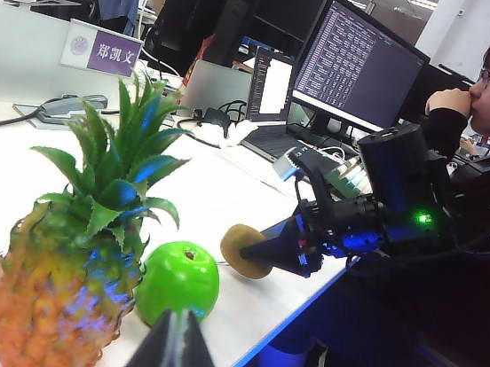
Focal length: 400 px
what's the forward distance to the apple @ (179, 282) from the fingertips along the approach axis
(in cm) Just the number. 19
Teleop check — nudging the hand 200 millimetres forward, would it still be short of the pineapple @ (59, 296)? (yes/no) No.
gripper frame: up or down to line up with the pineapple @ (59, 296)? down
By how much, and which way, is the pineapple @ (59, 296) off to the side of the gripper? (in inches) left 3
